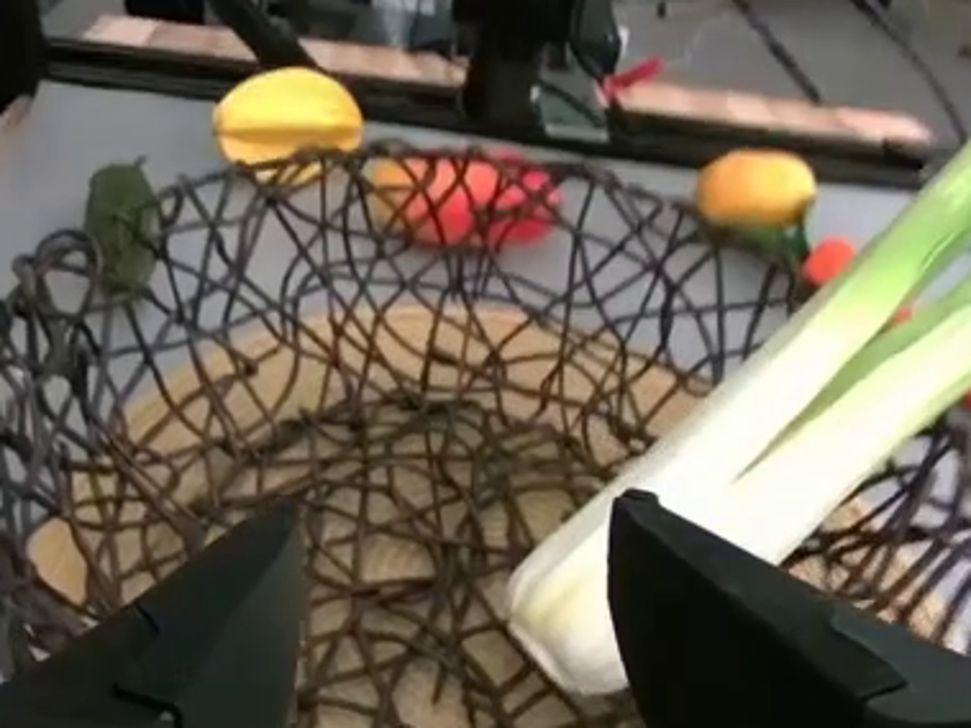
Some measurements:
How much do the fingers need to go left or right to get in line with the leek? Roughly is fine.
Right 14 centimeters

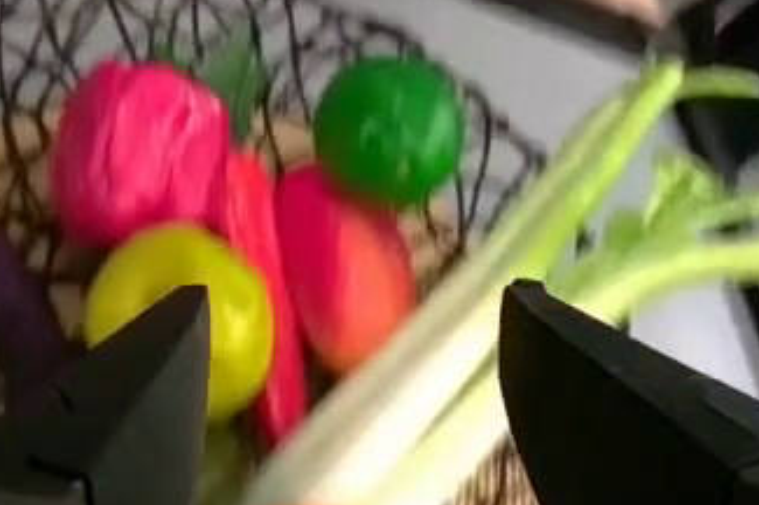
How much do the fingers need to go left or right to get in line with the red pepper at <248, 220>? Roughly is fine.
Left 3 centimeters

